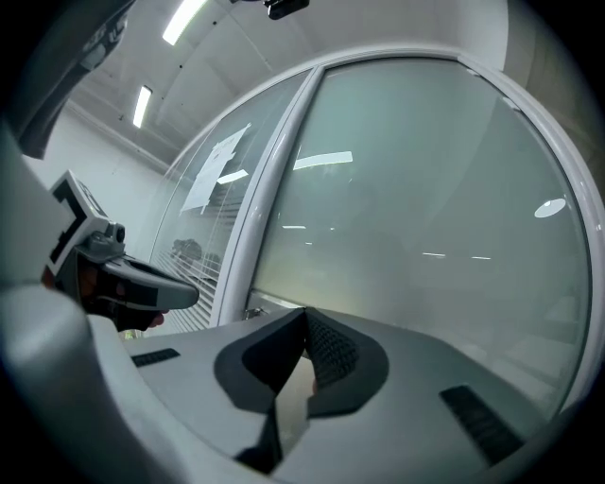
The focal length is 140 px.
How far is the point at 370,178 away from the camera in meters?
0.268

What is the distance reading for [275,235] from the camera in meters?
0.325

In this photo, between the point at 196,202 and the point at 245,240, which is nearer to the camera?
the point at 245,240

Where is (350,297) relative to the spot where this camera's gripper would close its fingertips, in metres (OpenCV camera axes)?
(0.089, 0.046, 0.117)

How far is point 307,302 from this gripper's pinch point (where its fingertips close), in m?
0.159

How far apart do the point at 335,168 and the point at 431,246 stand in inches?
10.05

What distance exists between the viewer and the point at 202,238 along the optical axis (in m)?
0.435

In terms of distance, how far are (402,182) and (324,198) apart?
0.533 ft

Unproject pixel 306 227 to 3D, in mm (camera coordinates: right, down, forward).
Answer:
(10, -24, 297)

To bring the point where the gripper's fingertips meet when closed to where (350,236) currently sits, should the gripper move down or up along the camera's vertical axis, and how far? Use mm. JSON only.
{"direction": "up", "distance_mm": 56}

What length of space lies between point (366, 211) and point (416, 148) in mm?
201

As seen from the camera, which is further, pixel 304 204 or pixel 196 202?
pixel 196 202

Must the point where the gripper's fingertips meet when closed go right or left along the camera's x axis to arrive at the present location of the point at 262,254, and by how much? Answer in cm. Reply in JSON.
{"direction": "left", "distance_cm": 8.6}

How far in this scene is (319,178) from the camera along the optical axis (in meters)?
0.322

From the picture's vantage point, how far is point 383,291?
8.02 inches

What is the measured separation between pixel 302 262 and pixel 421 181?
287 mm

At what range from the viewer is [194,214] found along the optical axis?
1.740 feet

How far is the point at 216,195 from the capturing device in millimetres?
473

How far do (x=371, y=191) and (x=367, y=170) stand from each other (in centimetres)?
5.5

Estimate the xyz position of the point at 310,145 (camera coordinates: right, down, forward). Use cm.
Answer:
(2.5, -27.3, 37.1)

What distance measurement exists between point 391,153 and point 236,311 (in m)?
0.485

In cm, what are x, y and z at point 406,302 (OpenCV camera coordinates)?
(16.3, 9.9, 18.3)

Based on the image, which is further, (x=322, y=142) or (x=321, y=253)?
(x=322, y=142)

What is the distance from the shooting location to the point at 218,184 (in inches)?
19.20

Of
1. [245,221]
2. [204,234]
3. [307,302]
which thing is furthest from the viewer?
[204,234]

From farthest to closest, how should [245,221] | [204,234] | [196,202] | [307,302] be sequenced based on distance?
1. [196,202]
2. [204,234]
3. [245,221]
4. [307,302]

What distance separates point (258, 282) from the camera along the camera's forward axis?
1.007 ft
